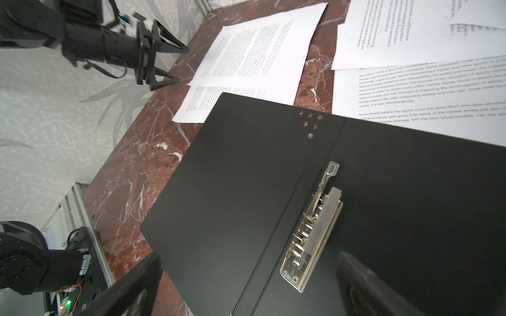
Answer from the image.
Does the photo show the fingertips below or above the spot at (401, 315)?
above
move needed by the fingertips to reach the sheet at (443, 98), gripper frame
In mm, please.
right 221 mm / up 56 mm / forward 140 mm
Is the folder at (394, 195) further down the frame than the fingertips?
no
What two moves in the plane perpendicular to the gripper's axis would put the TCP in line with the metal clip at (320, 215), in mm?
right 78 mm / down 42 mm
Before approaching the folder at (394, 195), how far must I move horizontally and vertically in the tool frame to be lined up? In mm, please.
right 152 mm / down 25 mm
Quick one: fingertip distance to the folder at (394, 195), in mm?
175 mm
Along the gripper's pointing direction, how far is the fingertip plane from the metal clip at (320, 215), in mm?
76 mm
